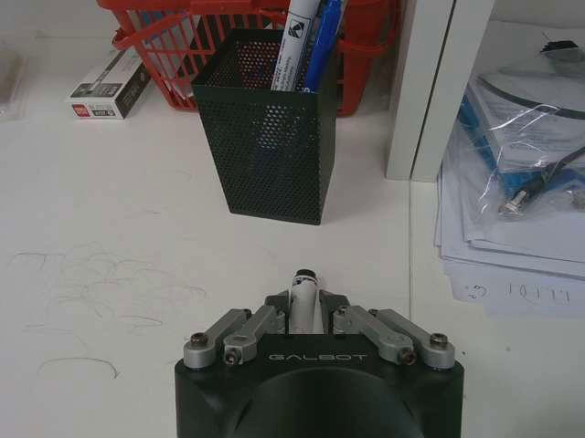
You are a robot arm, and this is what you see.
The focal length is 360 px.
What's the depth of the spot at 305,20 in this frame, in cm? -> 20.3 cm
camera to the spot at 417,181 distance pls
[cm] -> 27.4 cm
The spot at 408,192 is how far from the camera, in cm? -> 26.7 cm
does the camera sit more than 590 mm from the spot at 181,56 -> no
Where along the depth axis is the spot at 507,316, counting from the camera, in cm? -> 20.6 cm
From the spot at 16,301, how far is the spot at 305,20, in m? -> 0.258 m
